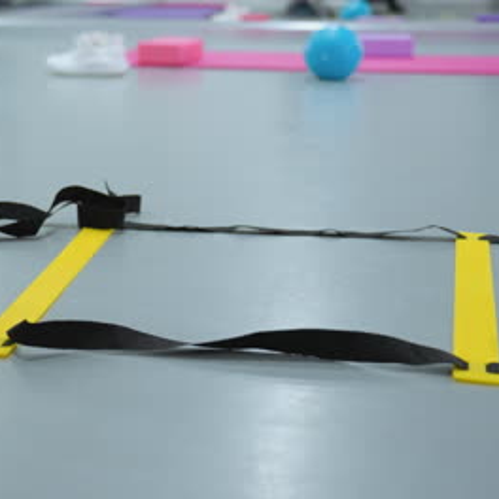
<question>Next: the white sneaker in background seen at (93, 55) or the surface at (14, 354), which is closer to the camera?</question>
<answer>surface at (14, 354)</answer>
<question>Next: the surface at (84, 295) or the surface at (2, 403), which is closer to the camera?</question>
<answer>surface at (2, 403)</answer>
<question>How far are the white sneaker in background seen at (93, 55) and the surface at (2, 403) from each other, in feet?</question>
<answer>9.7</answer>
<question>Length of the straight line joining the surface at (14, 354) and the surface at (84, 295), in feet?</question>
<answer>0.8</answer>
